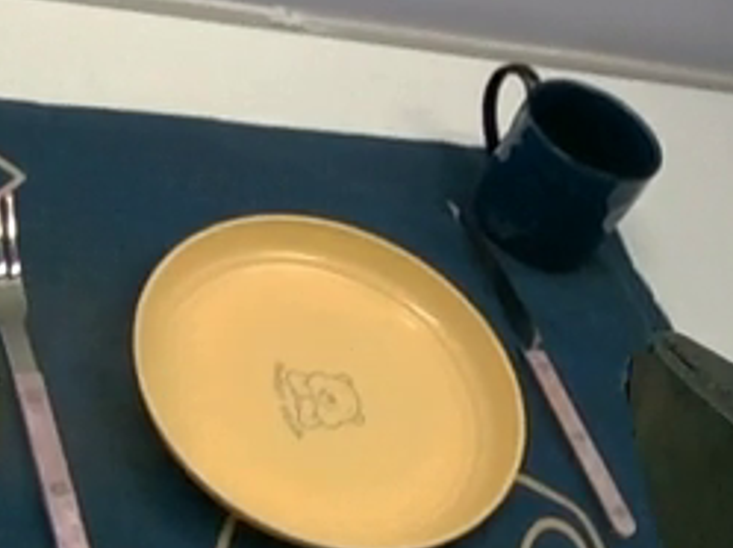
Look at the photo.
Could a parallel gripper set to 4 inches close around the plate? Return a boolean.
False

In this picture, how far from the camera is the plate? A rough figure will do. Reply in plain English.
Its depth is about 22 inches.

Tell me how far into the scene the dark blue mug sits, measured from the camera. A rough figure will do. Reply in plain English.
Its depth is about 28 inches.

